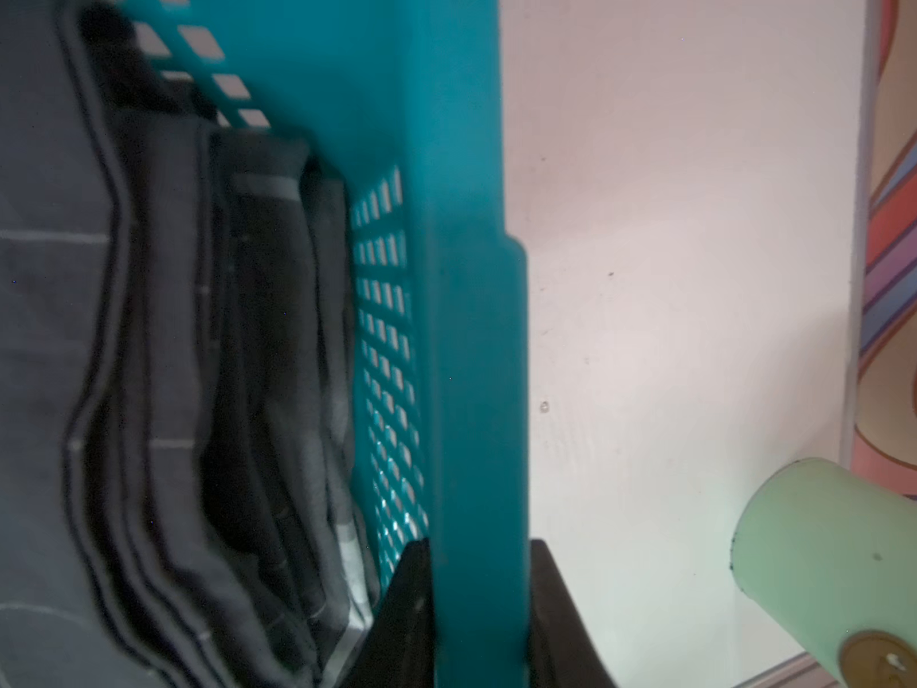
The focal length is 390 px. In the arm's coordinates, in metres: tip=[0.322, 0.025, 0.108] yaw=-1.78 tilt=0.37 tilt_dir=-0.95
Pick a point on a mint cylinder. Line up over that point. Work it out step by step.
Mint cylinder: pixel (877, 566)
Spot straight below the gripper: (493, 563)
Error right in the picture ≈ 0.208 m
Error up in the picture ≈ -0.069 m
Picture right, in the arm's axes = (cos(yaw), sin(yaw)) = (cos(-1.78), sin(-1.78)) = (-0.208, -0.978)
Picture up, in the arm's axes = (-sin(yaw), cos(yaw)) = (0.978, -0.208)
Move = error right × picture right + error up × picture up = 0.208 × (-0.208, -0.978) + (-0.069) × (0.978, -0.208) = (-0.111, -0.189) m
Goal = tip + move = (0.322, 0.025) + (-0.111, -0.189) = (0.211, -0.164) m
Distance to move = √((-0.111)² + (-0.189)²) = 0.219 m
Lined up to begin with (within 0.02 m)? 0.219 ≥ 0.02, so no
